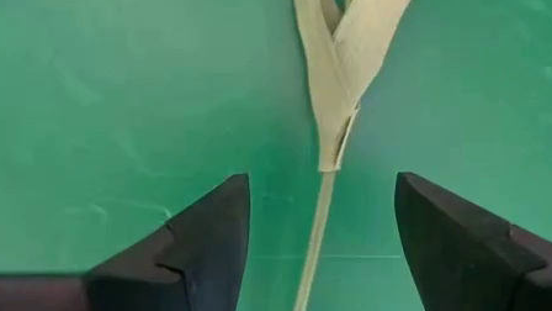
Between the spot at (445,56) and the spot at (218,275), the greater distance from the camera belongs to the spot at (445,56).
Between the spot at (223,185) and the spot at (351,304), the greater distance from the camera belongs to the spot at (351,304).
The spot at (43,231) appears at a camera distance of 5 inches.
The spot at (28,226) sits 5 inches from the camera.
